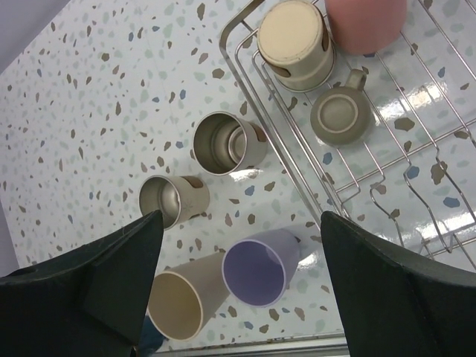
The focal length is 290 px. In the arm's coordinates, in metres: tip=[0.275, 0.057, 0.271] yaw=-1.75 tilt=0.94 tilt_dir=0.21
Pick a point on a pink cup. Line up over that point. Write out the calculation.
Pink cup: at (366, 26)
Where the gripper would land: (333, 190)
Error right in the image ≈ 0.045 m
Error up in the image ≈ 0.163 m
Image right, in the arm's axes = (cos(yaw), sin(yaw)) = (cos(-1.75), sin(-1.75)) = (-0.178, -0.984)
Image up, in the arm's axes = (-sin(yaw), cos(yaw)) = (0.984, -0.178)
Move = error right · image right + error up · image up = 0.045 · (-0.178, -0.984) + 0.163 · (0.984, -0.178) = (0.152, -0.073) m
Goal = tip + move = (0.275, 0.057) + (0.152, -0.073) = (0.427, -0.016) m
Distance to move = √(0.152² + (-0.073)²) = 0.169 m
Lined up before the move (within 0.02 m)? 0.169 ≥ 0.02, so no
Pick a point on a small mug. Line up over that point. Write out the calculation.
Small mug: at (341, 113)
Where the gripper would land: (333, 190)
Error right in the image ≈ 0.022 m
Error up in the image ≈ 0.083 m
Image right, in the arm's axes = (cos(yaw), sin(yaw)) = (cos(-1.75), sin(-1.75)) = (-0.178, -0.984)
Image up, in the arm's axes = (-sin(yaw), cos(yaw)) = (0.984, -0.178)
Move = error right · image right + error up · image up = 0.022 · (-0.178, -0.984) + 0.083 · (0.984, -0.178) = (0.078, -0.036) m
Goal = tip + move = (0.275, 0.057) + (0.078, -0.036) = (0.353, 0.021) m
Distance to move = √(0.078² + (-0.036)²) = 0.086 m
Lined up before the move (within 0.02 m)? 0.086 ≥ 0.02, so no
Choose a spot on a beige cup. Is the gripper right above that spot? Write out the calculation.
Beige cup: at (181, 196)
Where the gripper would land: (333, 190)
Error right in the image ≈ -0.180 m
Error up in the image ≈ -0.008 m
Image right, in the arm's axes = (cos(yaw), sin(yaw)) = (cos(-1.75), sin(-1.75)) = (-0.178, -0.984)
Image up, in the arm's axes = (-sin(yaw), cos(yaw)) = (0.984, -0.178)
Move = error right · image right + error up · image up = -0.180 · (-0.178, -0.984) + (-0.008) · (0.984, -0.178) = (0.024, 0.179) m
Goal = tip + move = (0.275, 0.057) + (0.024, 0.179) = (0.299, 0.236) m
Distance to move = √(0.024² + 0.179²) = 0.181 m
Lined up (within 0.02 m)? 0.181 ≥ 0.02, so no
